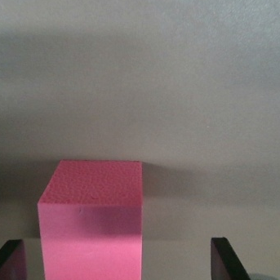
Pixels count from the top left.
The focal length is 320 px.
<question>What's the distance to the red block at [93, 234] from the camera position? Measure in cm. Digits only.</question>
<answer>18</answer>
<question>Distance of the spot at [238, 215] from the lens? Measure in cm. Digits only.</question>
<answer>25</answer>
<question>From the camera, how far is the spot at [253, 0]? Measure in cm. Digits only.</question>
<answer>20</answer>
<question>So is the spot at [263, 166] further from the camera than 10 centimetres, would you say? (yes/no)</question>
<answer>yes</answer>
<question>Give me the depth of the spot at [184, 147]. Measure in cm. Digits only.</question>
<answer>23</answer>
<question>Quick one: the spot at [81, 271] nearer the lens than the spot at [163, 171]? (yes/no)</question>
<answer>yes</answer>
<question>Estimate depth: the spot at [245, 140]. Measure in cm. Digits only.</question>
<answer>23</answer>
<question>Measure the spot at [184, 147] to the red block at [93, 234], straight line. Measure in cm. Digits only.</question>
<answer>9</answer>
